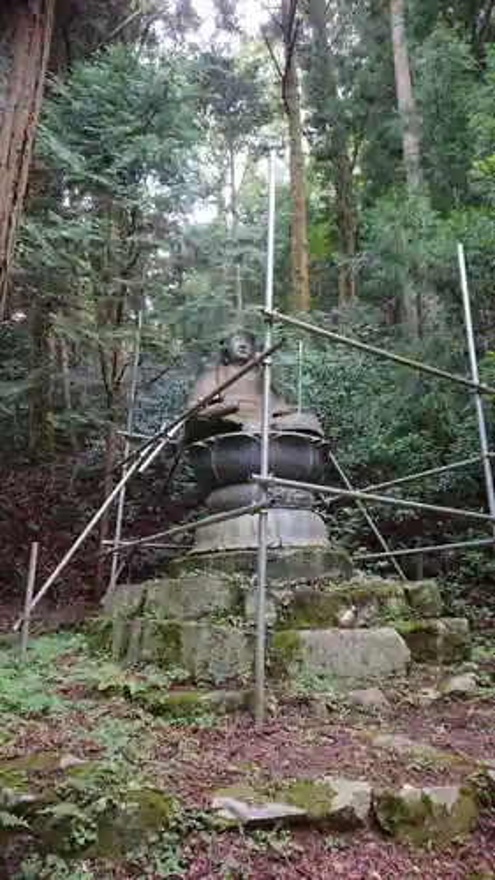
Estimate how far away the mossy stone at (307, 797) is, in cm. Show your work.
Endpoints: (274, 795), (334, 795)
Actual size: about 22.8 cm
Size in the image = 334 - 274 = 60 px
Focal length: about 680 px
Depth = focal length * actual size / size in the image = 680 * 22.8 / 60 = 258.4 cm
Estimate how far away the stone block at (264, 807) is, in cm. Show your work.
Endpoints: (211, 809), (305, 810)
Actual size: about 34.4 cm
Size in the image = sqrt((305 - 211)^2 + (810 - 809)^2) = 94 px
Depth = focal length * actual size / size in the image = 680 * 34.4 / 94 = 248.9 cm
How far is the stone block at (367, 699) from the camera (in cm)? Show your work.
Endpoints: (346, 701), (387, 699)
Actual size: about 22.7 cm
Size in the image = sqrt((387 - 346)^2 + (701 - 699)^2) = 41 px
Depth = focal length * actual size / size in the image = 680 * 22.7 / 41 = 376.5 cm
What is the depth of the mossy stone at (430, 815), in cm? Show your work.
Endpoints: (372, 814), (475, 814)
Actual size: about 39.7 cm
Size in the image = 475 - 372 = 103 px
Depth = focal length * actual size / size in the image = 680 * 39.7 / 103 = 262.1 cm
